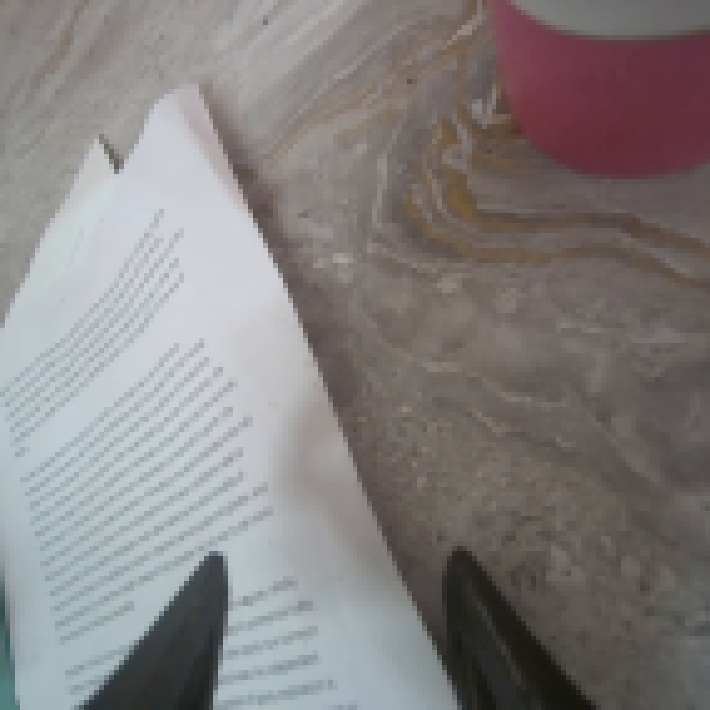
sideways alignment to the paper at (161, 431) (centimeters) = 6.3 to the left
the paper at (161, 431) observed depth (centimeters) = 15.1
